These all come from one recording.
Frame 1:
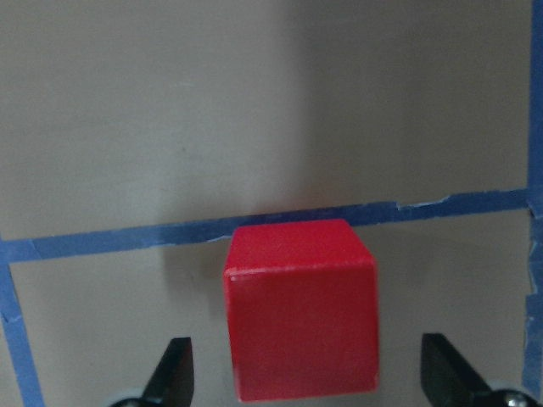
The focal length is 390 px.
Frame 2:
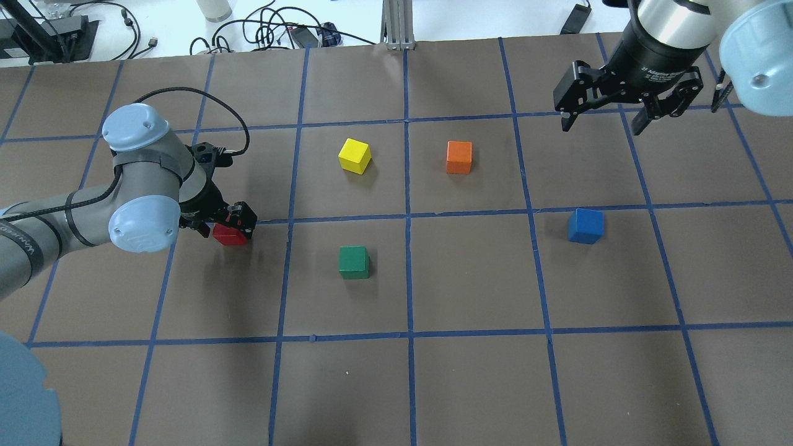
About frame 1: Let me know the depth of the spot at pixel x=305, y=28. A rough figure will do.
The spot at pixel x=305, y=28 sits about 0.15m away.
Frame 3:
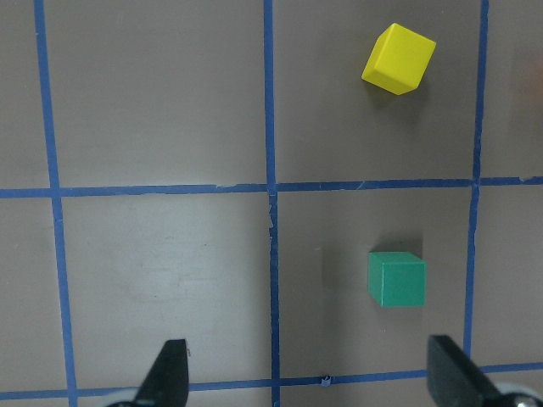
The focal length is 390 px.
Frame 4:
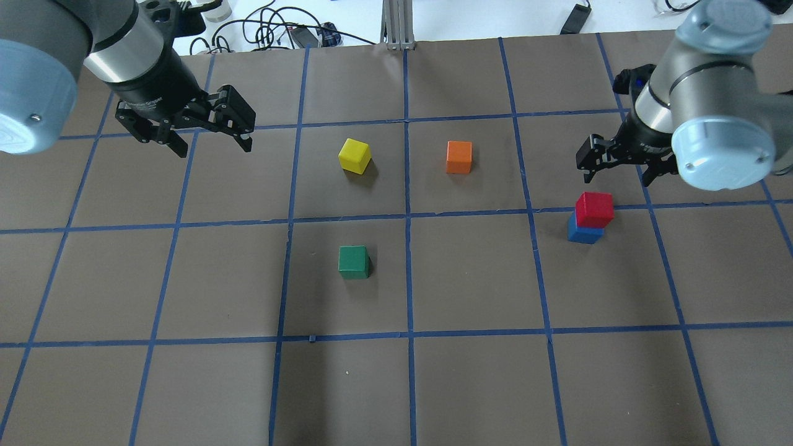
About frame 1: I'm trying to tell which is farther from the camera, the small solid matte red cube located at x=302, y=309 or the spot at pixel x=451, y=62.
The spot at pixel x=451, y=62 is further.
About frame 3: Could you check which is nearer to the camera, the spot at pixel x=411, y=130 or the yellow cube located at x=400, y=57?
It's the yellow cube located at x=400, y=57.
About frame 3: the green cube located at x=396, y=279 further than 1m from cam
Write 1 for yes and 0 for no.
0
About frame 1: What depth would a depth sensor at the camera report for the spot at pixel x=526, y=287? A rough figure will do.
Close to 0.18m.
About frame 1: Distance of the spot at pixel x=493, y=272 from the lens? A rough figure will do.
Approximately 0.18m.
